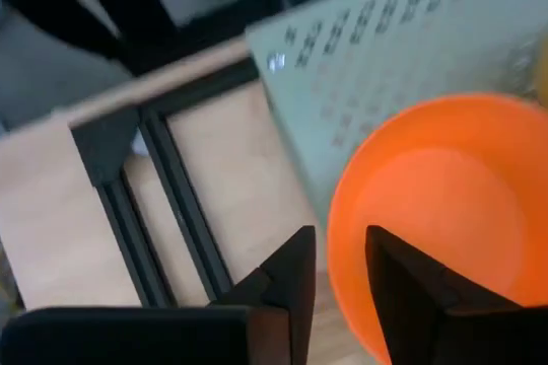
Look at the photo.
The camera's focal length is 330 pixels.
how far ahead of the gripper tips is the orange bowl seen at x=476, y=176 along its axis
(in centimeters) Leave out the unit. 5.3
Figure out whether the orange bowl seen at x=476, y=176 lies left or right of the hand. right
